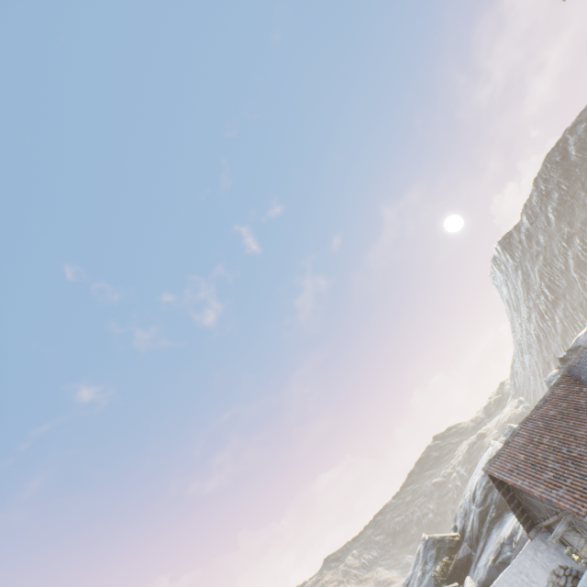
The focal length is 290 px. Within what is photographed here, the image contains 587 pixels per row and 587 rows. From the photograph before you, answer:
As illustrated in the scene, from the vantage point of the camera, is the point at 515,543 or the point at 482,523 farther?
the point at 482,523

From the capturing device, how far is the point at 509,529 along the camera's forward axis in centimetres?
2162

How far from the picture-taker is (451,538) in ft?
94.4

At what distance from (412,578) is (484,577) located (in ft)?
33.7

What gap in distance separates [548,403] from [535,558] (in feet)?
25.0

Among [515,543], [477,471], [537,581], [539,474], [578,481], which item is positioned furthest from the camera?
[477,471]

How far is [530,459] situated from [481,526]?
60.7 ft

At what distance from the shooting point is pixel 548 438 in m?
14.2

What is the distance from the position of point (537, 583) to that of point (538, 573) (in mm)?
434

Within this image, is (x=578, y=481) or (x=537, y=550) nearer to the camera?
(x=578, y=481)

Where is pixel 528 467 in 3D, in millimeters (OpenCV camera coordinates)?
(10934, 8078, 13641)

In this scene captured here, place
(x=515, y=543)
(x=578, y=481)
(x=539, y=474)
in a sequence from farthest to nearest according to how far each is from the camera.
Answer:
(x=515, y=543)
(x=539, y=474)
(x=578, y=481)

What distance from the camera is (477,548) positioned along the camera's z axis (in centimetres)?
2545

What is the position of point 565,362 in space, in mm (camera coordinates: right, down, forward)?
(27435, 6986, 29609)

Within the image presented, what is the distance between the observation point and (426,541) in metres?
28.7

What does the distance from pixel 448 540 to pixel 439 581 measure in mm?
4333

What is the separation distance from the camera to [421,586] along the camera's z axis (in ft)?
82.6

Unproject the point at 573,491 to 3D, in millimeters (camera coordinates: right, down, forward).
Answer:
(11128, 7850, 11656)

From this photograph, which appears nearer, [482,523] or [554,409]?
[554,409]

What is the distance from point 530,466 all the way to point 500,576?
6407mm

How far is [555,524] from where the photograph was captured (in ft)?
46.2

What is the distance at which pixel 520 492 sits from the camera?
14.5 meters

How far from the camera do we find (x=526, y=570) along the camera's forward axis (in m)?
14.6
